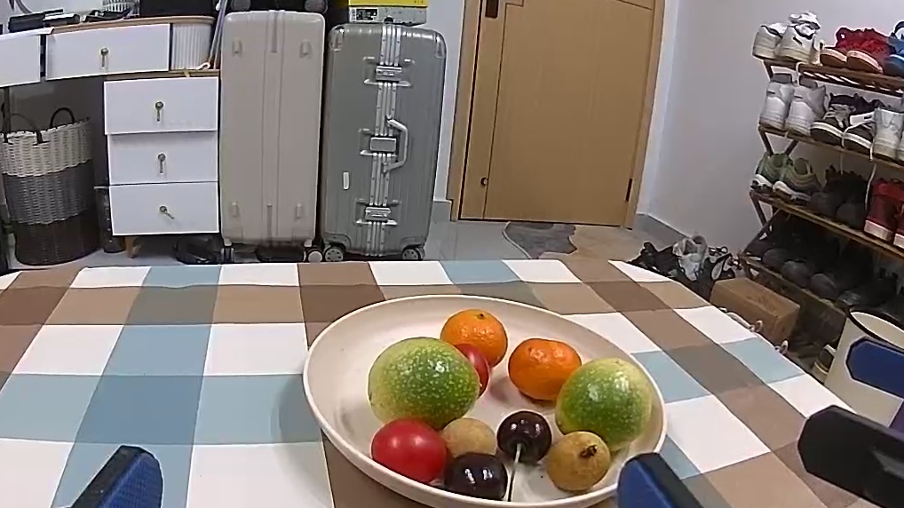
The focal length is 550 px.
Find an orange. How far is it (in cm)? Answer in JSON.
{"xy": [543, 364], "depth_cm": 28.8}
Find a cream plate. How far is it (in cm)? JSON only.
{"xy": [340, 356], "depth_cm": 31.2}
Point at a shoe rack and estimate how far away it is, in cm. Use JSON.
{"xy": [774, 203], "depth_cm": 132.6}
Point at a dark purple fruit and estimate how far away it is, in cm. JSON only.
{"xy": [479, 476], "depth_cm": 21.6}
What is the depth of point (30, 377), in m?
0.281
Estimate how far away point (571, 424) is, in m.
0.249
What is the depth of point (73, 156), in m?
1.441
